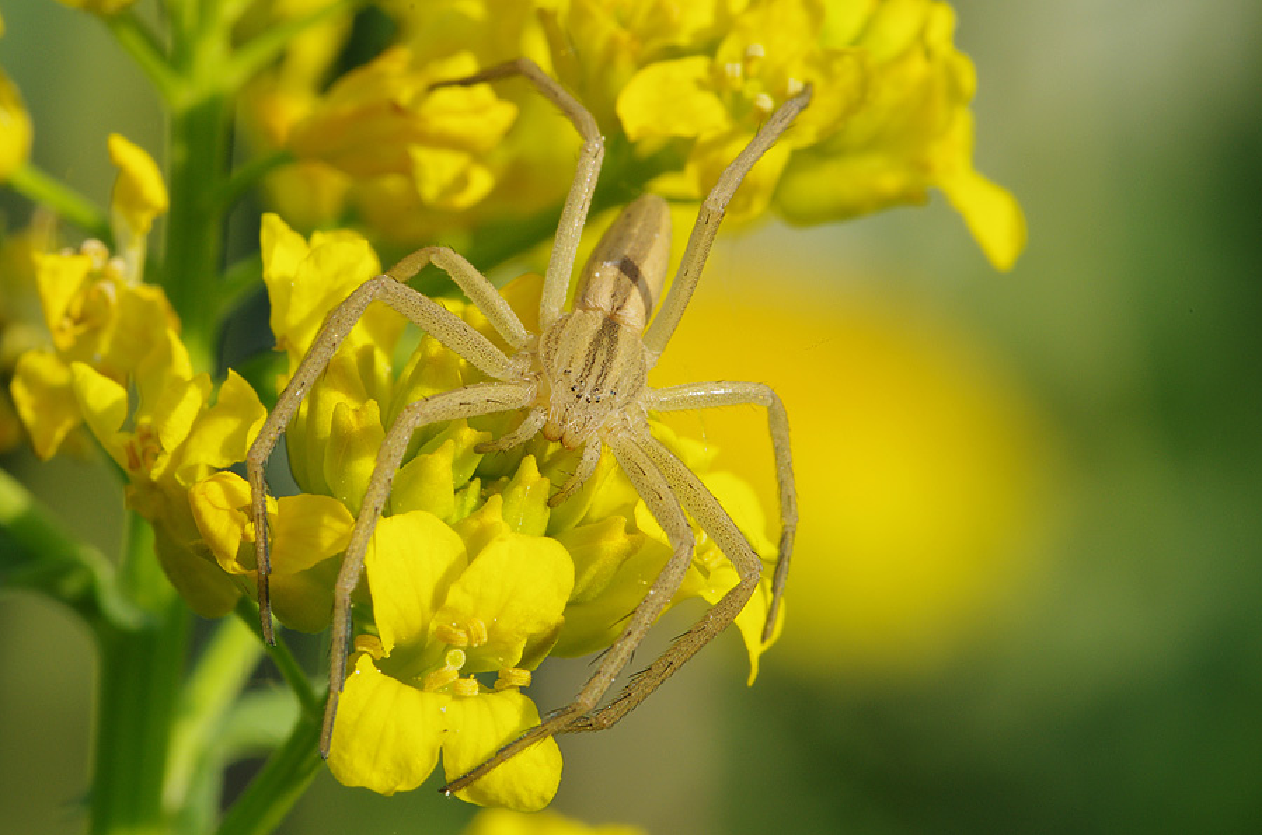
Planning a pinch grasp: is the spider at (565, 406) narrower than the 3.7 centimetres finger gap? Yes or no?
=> yes
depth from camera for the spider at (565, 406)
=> roughly 0.063 metres
